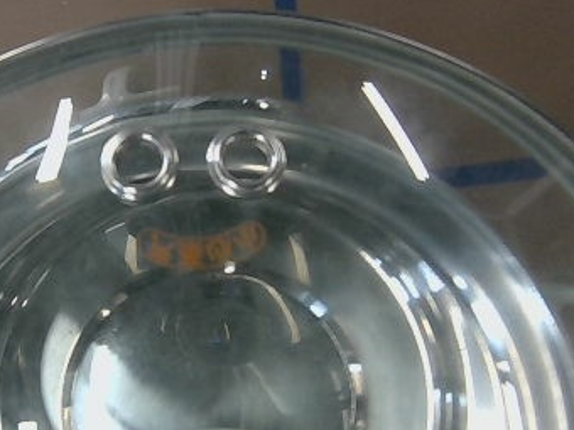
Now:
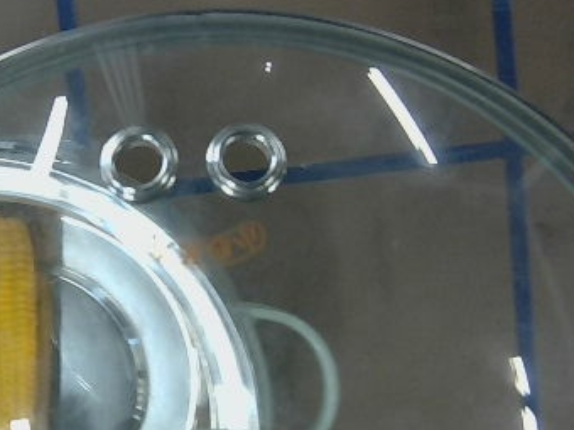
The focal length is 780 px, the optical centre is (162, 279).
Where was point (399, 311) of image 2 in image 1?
out of view
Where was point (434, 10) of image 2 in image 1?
out of view
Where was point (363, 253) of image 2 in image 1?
out of view
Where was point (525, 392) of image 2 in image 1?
out of view
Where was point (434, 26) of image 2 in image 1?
out of view
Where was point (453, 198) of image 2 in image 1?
out of view
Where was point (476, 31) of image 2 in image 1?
out of view
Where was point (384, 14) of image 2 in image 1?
out of view
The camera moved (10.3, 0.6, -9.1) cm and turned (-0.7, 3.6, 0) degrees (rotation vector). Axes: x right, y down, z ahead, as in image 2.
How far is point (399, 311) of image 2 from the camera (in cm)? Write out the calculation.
Same point in image 1: out of view, so can't triangulate
Estimated depth ≈ 45.3 cm
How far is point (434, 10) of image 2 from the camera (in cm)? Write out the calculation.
Same point in image 1: out of view, so can't triangulate
Estimated depth ≈ 44.1 cm
